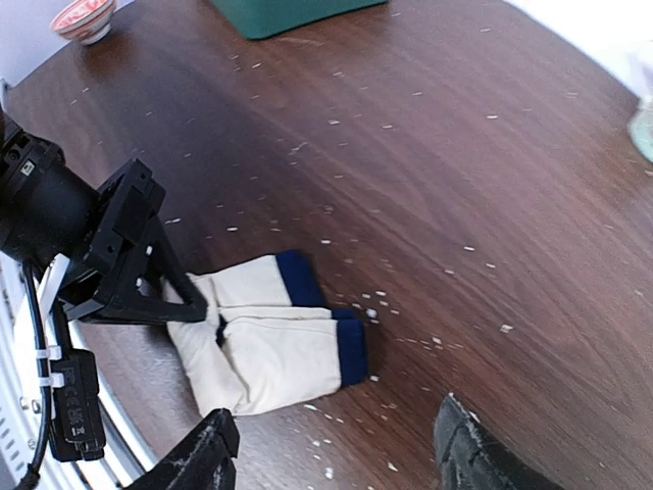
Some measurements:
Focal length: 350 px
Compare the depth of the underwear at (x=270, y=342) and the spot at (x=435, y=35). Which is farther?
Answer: spot at (x=435, y=35)
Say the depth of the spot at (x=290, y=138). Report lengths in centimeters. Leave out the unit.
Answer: 29.2
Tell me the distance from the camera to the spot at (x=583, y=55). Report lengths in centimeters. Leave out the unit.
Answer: 37.1
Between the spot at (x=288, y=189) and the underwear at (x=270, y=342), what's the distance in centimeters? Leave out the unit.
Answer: 12.2
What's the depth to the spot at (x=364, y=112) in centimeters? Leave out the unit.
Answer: 30.3
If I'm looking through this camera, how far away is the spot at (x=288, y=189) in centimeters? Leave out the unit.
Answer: 27.1
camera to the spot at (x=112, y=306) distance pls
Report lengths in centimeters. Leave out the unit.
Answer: 14.0
